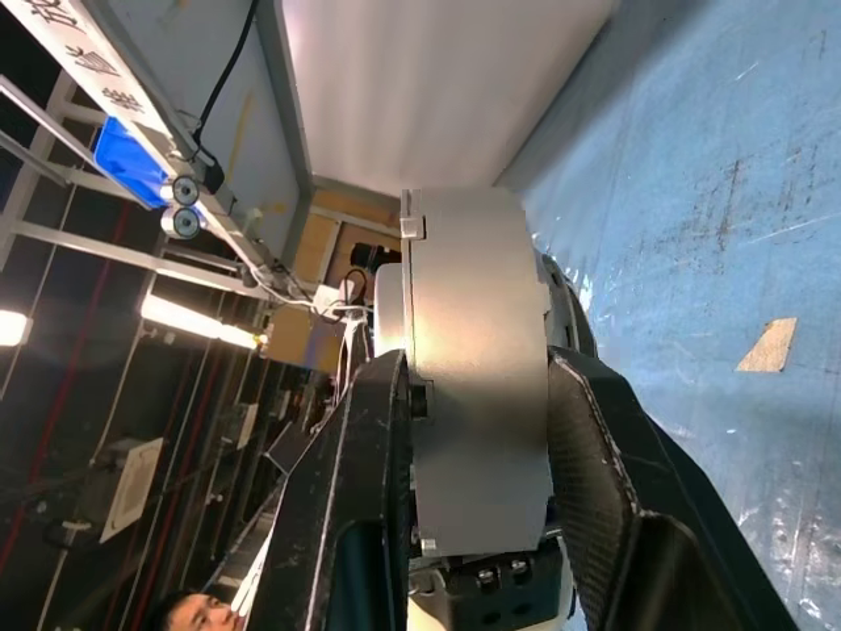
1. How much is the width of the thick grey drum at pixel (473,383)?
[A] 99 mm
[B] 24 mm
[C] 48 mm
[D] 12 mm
B
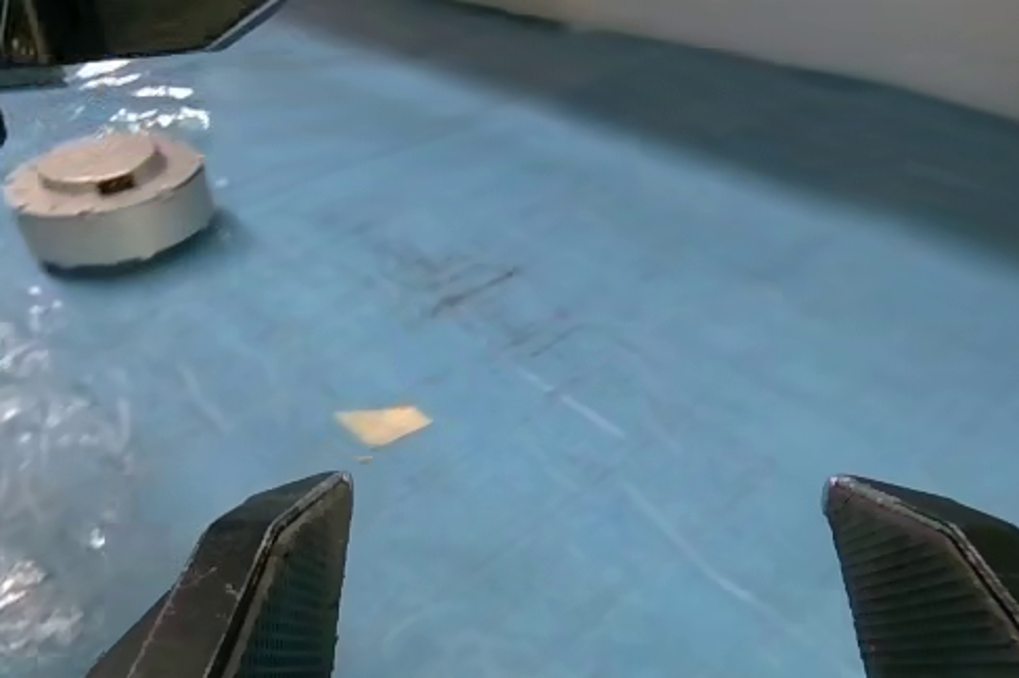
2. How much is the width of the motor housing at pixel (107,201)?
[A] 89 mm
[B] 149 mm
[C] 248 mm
A
